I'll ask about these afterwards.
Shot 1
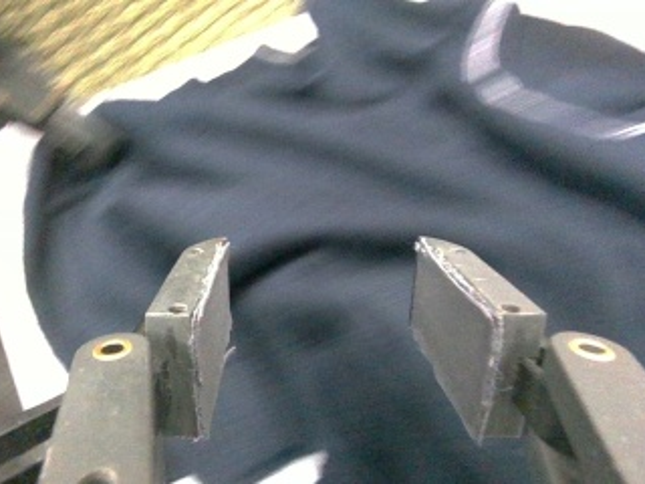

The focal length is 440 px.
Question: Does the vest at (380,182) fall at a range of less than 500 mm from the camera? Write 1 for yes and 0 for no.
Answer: 1

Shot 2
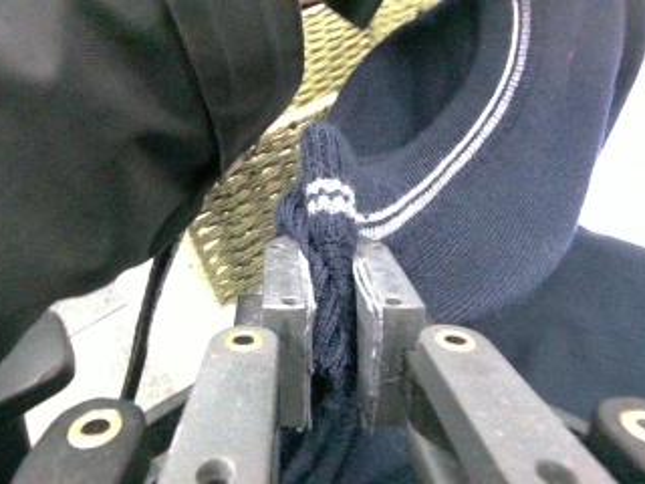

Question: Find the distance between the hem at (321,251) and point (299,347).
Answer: about 27 mm

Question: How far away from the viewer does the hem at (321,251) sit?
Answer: about 100 mm

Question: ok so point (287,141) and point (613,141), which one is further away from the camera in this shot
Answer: point (613,141)

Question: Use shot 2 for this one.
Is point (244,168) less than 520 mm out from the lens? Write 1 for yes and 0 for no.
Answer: 1

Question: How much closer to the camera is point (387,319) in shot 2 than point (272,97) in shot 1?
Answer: 234 mm

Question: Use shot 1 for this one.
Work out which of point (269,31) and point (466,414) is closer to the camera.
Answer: point (466,414)

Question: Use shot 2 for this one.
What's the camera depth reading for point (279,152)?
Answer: about 288 mm

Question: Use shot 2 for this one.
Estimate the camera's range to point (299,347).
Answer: about 79 mm

